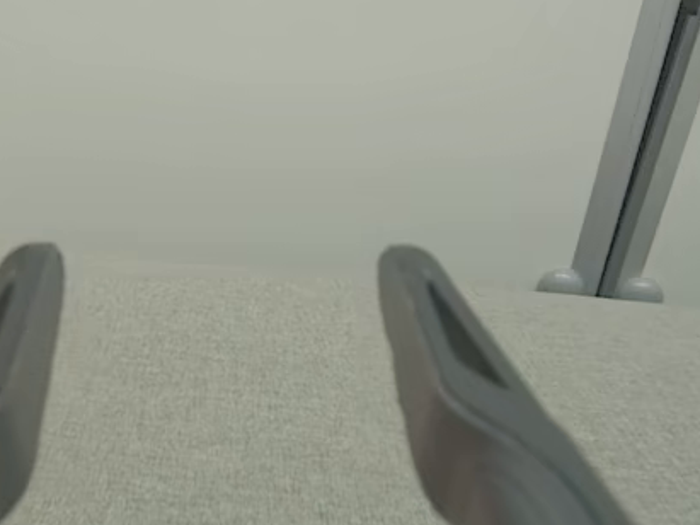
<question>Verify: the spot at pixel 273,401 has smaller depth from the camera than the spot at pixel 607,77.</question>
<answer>yes</answer>
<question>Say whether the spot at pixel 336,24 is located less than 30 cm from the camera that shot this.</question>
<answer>no</answer>
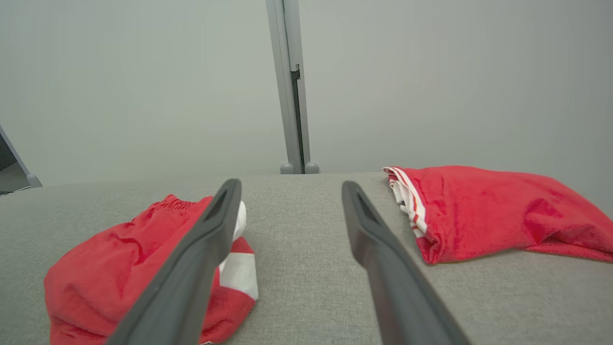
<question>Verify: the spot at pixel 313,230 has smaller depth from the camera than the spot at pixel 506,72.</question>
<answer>yes</answer>
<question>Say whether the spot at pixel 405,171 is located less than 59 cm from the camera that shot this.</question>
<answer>yes</answer>
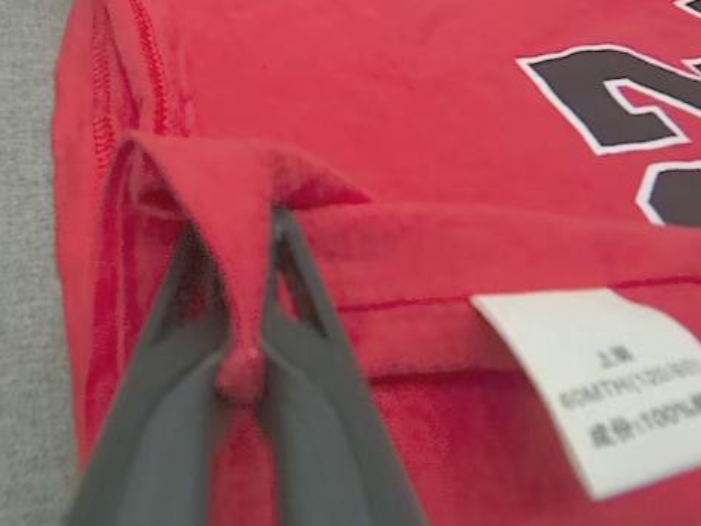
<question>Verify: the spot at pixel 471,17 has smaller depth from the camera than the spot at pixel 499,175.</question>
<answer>no</answer>
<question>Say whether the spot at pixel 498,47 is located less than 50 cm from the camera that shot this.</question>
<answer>yes</answer>
